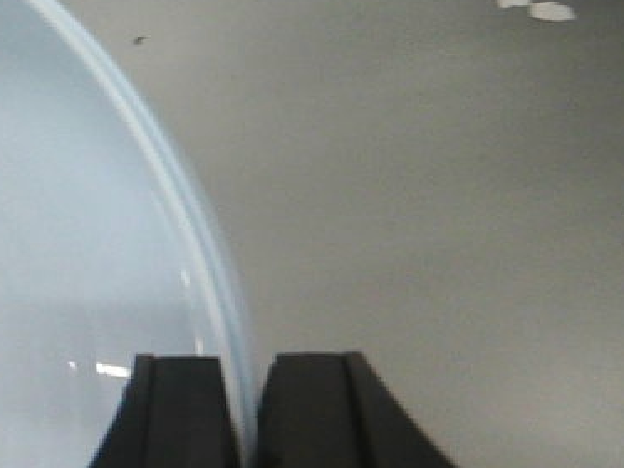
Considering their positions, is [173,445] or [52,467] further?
[52,467]

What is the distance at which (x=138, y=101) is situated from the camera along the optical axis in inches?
4.74

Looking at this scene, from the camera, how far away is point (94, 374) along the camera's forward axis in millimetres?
144

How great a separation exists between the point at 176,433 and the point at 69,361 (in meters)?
0.059

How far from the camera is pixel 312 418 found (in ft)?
0.322

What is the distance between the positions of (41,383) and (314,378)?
0.067m

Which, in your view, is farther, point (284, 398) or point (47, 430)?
point (47, 430)

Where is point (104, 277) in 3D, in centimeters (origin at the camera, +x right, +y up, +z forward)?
(-3.6, -0.8, 14.2)

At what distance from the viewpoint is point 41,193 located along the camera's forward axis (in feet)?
0.476

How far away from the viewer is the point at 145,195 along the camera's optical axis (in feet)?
0.446

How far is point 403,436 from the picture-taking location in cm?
9.3

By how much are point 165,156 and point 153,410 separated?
0.037 metres

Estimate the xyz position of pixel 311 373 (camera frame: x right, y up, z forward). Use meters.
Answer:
(0.000, -0.017, 0.105)

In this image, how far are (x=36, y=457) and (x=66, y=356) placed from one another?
2.0 centimetres

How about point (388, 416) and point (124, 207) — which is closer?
point (388, 416)

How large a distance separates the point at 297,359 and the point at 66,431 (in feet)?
0.205

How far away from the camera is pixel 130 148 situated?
0.439 feet

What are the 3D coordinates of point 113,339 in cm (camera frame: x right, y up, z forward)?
(-3.4, -1.8, 14.2)

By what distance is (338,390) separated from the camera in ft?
0.337

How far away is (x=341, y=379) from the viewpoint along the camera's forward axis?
0.341 feet
